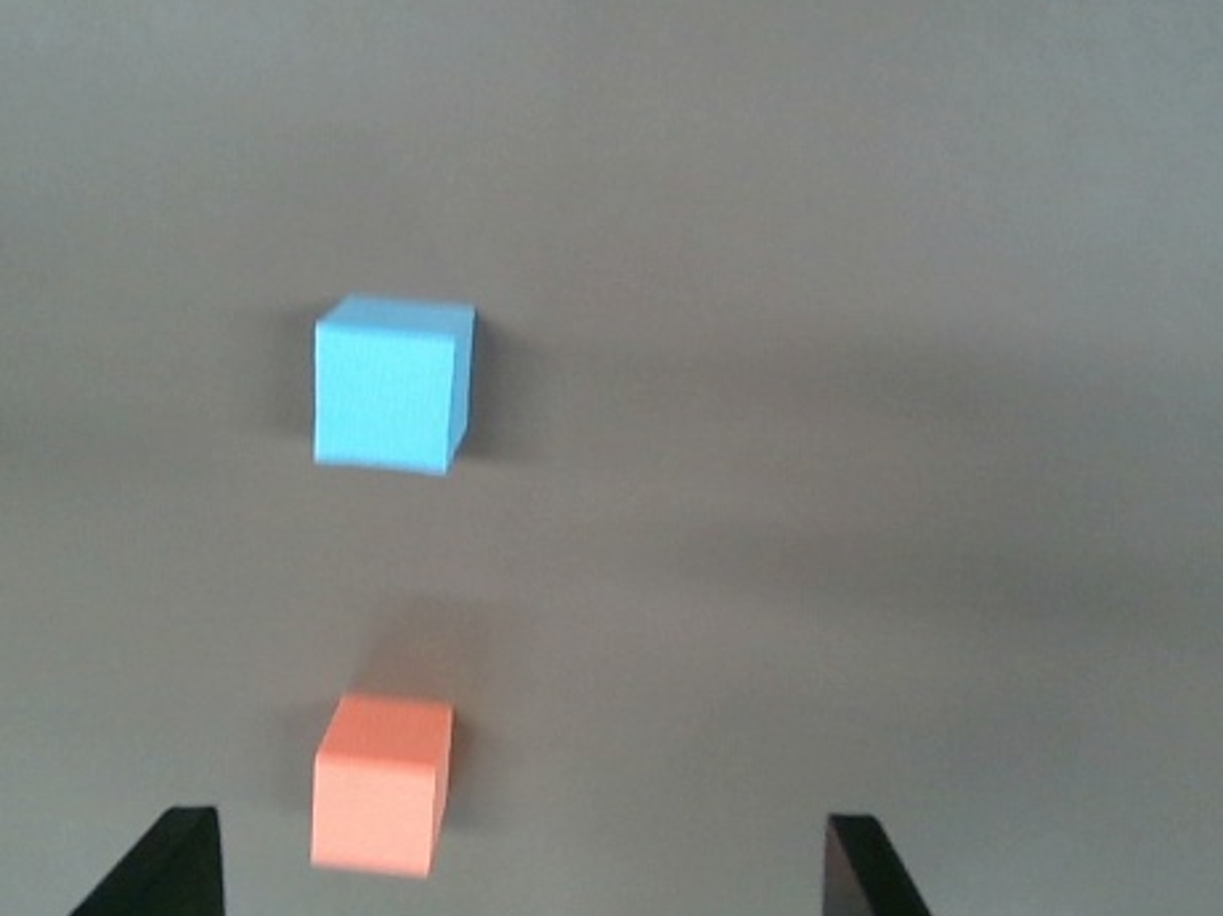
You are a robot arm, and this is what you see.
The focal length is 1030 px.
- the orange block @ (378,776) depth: 20 inches.
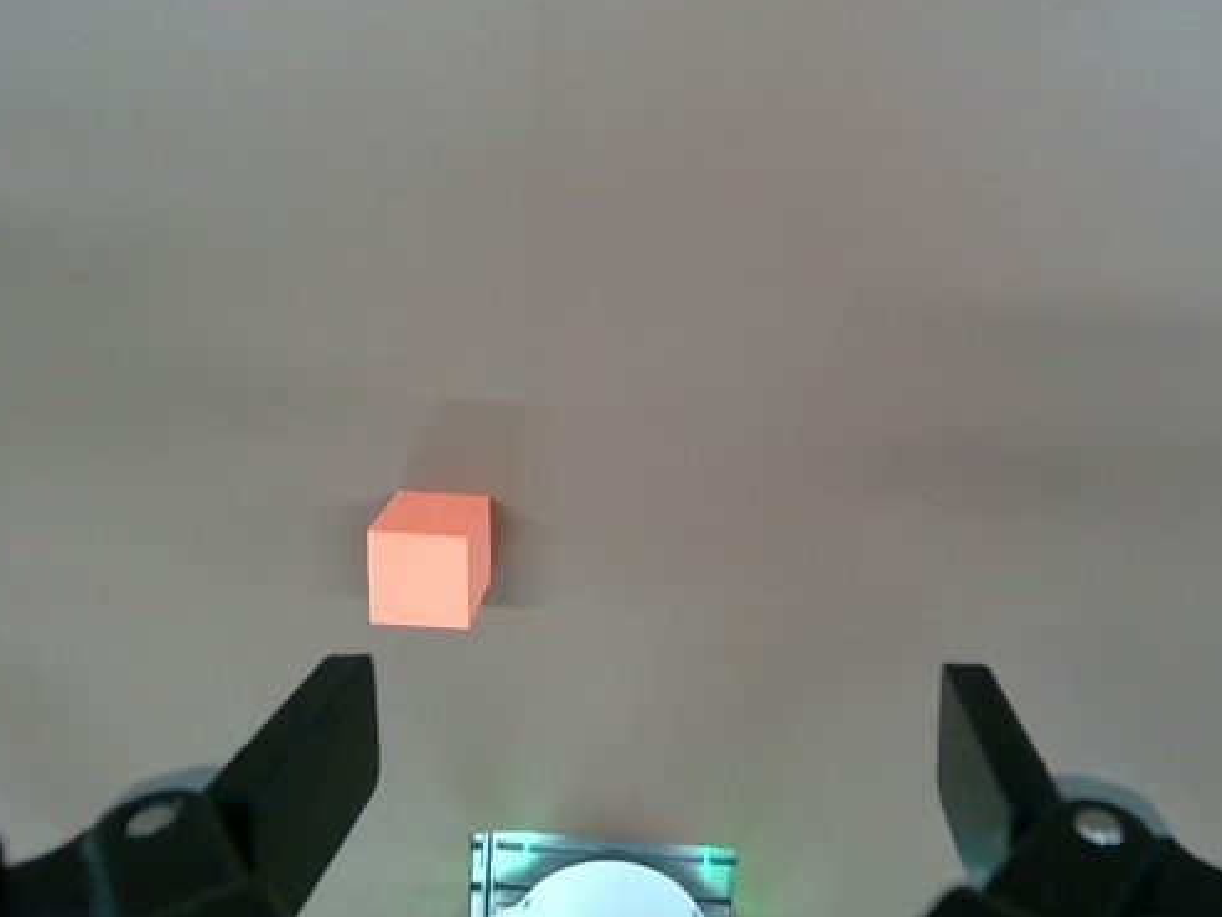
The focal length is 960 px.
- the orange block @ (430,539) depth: 22 inches.
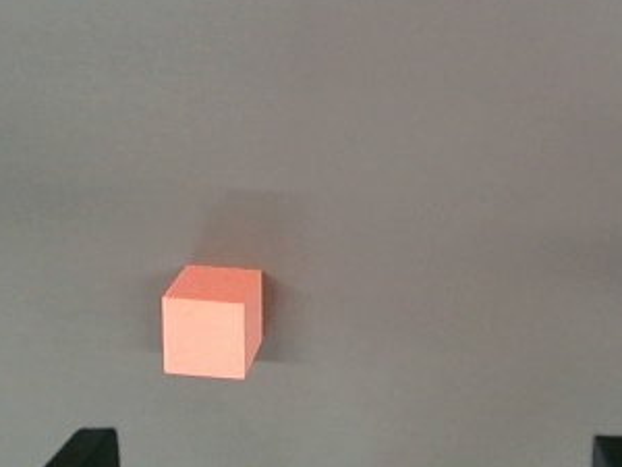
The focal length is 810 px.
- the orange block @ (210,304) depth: 23 inches.
